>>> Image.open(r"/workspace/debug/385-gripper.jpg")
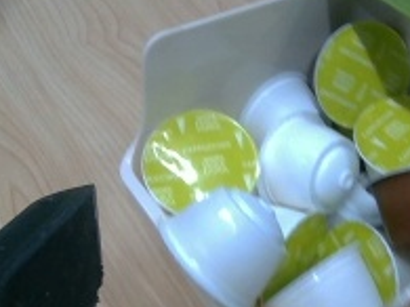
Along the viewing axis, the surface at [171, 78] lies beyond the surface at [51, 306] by 13 cm.
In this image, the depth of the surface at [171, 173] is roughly 21 cm.
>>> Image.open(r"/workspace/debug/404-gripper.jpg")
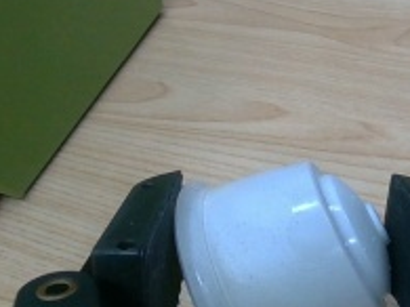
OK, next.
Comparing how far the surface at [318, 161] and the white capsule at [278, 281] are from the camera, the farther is the surface at [318, 161].
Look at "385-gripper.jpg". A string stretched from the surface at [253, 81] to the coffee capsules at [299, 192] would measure 7 cm.
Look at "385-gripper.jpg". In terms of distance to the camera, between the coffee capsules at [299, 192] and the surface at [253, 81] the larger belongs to the surface at [253, 81].
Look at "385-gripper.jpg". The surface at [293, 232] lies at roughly 19 cm from the camera.
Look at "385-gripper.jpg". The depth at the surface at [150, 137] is 22 cm.
